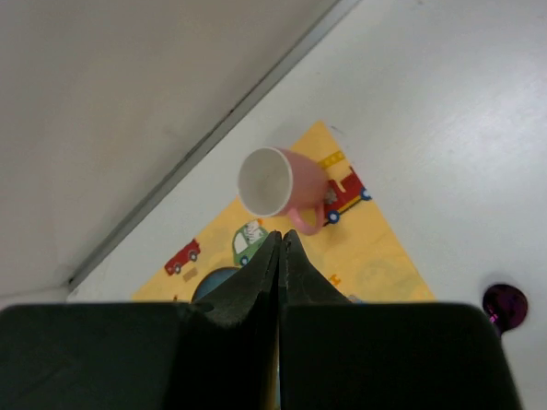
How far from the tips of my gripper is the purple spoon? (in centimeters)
29.4 cm

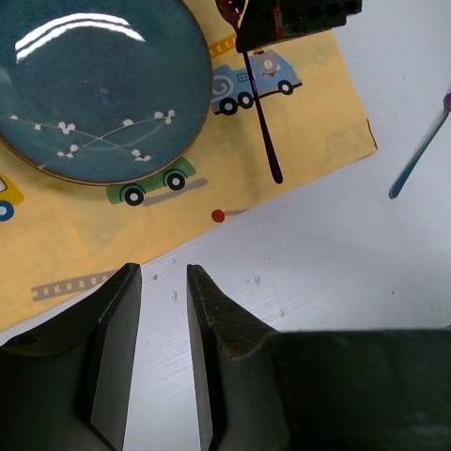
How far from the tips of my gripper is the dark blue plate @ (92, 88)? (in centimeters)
24.9 cm

